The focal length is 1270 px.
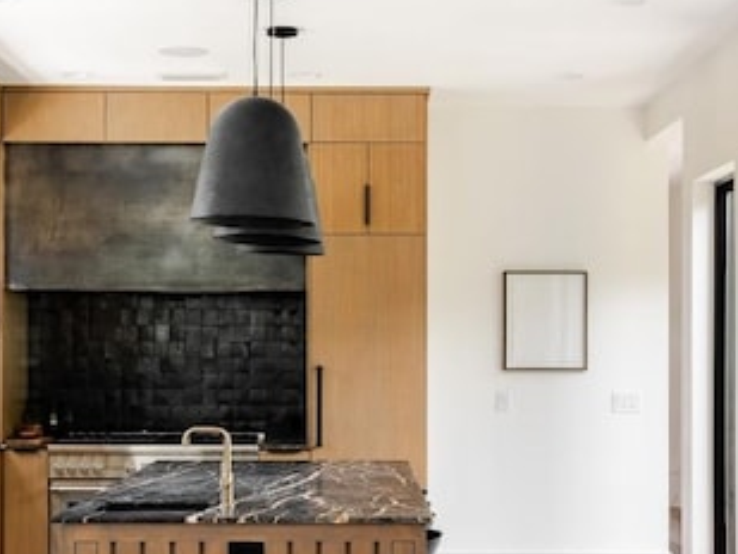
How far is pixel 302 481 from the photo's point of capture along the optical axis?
4.90m

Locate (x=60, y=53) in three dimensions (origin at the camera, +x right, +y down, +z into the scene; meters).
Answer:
(-1.55, -1.12, 6.46)

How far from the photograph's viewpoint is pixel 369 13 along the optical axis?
18.4 ft

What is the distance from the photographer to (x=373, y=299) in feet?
23.8

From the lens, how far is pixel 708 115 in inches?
248

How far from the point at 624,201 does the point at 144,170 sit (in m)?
2.85

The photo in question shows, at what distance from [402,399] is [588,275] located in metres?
1.40

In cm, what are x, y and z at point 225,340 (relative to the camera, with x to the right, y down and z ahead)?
(-86, 38, 760)

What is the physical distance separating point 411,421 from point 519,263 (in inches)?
47.3

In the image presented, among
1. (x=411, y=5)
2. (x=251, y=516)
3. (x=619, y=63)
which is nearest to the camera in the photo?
(x=251, y=516)

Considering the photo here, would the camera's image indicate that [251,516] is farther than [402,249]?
No

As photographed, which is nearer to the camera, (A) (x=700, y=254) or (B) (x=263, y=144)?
(B) (x=263, y=144)

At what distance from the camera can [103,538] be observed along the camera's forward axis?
157 inches

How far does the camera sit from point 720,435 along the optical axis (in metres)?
6.50

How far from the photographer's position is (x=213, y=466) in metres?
5.62

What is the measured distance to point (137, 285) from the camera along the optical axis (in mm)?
7234

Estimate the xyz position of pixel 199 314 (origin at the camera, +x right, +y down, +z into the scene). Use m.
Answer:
(-1.01, 0.22, 7.61)

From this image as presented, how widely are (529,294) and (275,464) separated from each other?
8.43ft

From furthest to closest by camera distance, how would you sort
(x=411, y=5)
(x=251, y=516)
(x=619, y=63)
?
(x=619, y=63), (x=411, y=5), (x=251, y=516)

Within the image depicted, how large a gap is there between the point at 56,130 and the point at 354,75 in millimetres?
1747

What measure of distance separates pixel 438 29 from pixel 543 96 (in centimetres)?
167

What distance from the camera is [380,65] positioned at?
6685 mm

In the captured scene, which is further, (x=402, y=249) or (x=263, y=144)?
(x=402, y=249)
